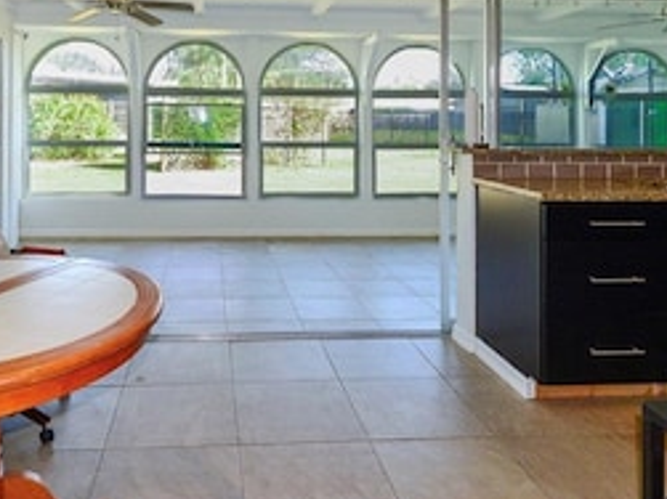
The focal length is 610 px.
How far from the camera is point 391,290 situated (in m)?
4.99

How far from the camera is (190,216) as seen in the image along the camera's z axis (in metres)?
6.80

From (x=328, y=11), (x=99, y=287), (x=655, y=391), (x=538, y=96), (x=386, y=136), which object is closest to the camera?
(x=99, y=287)

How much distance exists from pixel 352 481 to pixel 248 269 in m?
3.28

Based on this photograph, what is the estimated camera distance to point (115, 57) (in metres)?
6.34

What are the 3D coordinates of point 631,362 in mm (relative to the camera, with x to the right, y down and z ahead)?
(1298, 447, 3141)

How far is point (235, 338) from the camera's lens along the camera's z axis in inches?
147

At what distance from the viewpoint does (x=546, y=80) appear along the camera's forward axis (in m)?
3.93

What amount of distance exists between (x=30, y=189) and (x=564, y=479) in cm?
590

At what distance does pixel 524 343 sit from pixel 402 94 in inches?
177

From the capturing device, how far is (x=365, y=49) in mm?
6748

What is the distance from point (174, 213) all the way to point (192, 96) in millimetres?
1355

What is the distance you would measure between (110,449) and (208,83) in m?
5.02

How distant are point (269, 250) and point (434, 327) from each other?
8.60ft

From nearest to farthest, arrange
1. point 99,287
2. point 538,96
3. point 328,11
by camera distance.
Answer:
point 99,287 < point 538,96 < point 328,11

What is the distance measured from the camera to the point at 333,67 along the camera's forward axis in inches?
271

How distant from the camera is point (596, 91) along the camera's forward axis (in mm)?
4019

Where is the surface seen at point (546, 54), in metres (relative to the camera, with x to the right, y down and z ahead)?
(1.31, -1.27, 3.90)

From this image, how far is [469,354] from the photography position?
3.69 m

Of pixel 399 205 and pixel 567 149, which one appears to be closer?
pixel 567 149

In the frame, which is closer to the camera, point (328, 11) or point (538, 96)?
point (538, 96)

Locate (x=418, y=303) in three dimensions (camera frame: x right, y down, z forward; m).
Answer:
(0.56, 0.32, 4.67)
